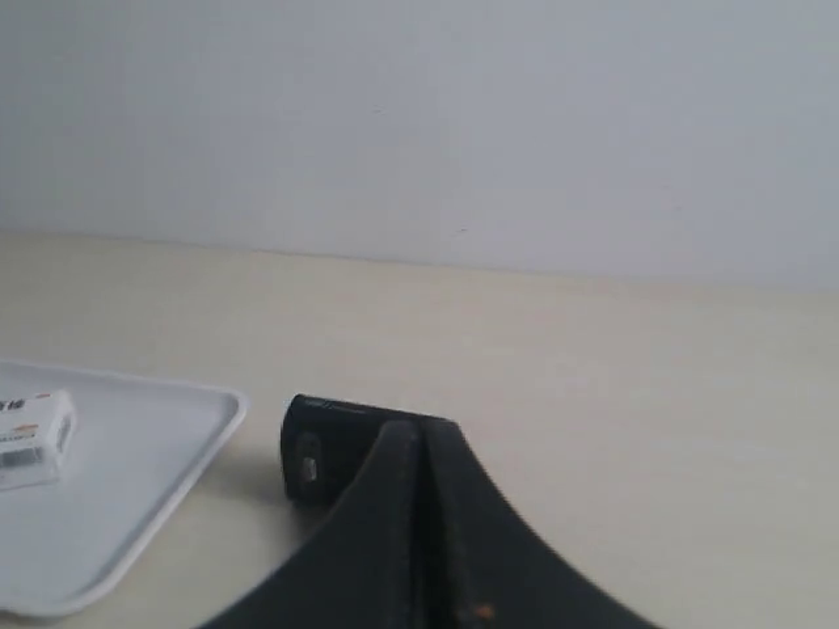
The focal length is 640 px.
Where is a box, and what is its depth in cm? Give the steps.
Pixel: (36, 425)
Edges: (38, 395), (38, 482)
Size in pixels = 482 − 395 = 87 px
Actual size ≈ 6.1 cm
Depth = focal length × actual size / size in pixels = 640 × 6.1 / 87 = 44.9 cm
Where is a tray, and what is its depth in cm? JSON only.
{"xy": [74, 533], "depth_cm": 38.0}
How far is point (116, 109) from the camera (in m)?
0.707
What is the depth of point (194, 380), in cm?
51.9
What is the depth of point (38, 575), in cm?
35.4
